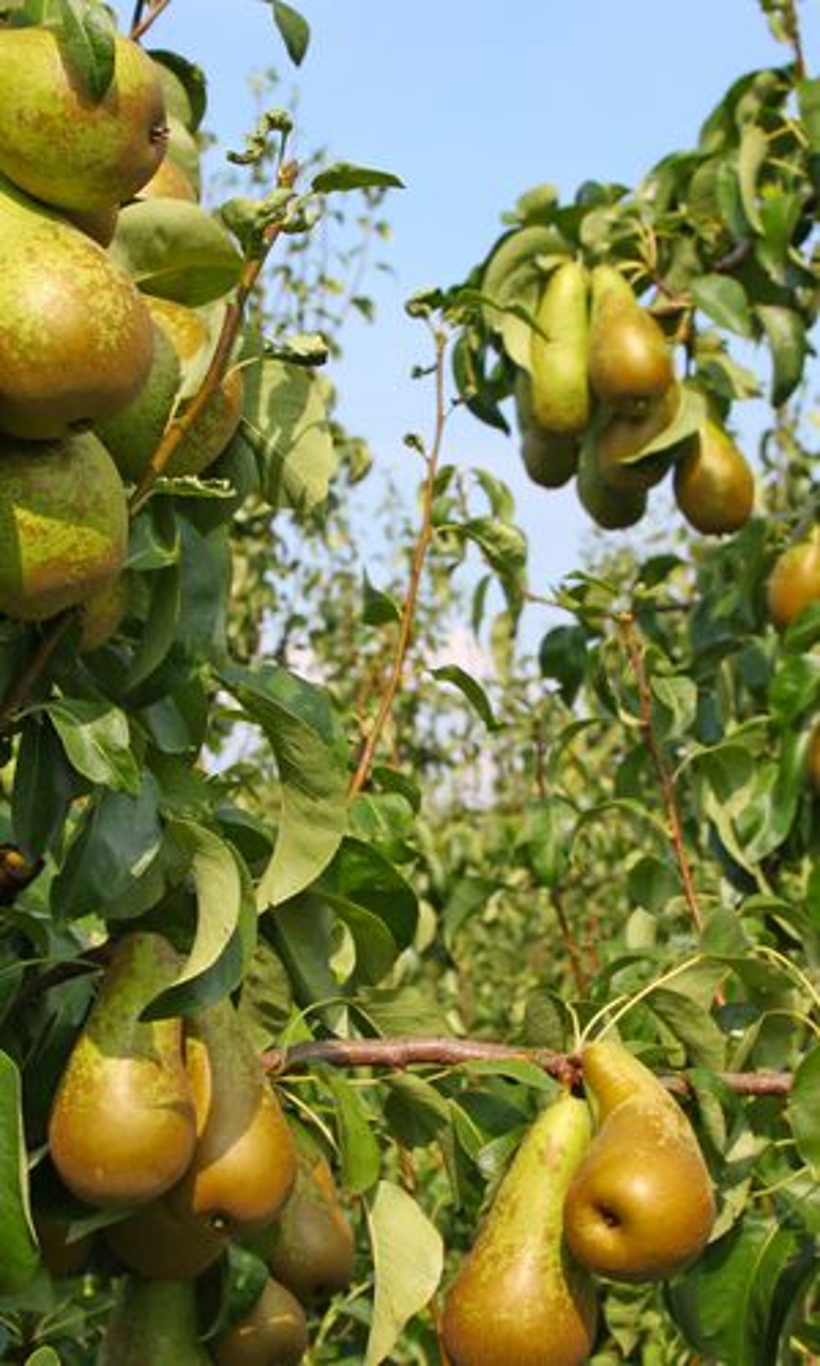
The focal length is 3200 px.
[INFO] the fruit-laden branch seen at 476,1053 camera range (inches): 55.7
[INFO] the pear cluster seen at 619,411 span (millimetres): 195
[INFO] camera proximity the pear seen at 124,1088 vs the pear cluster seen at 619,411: pear
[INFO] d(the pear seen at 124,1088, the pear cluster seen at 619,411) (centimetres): 95.4
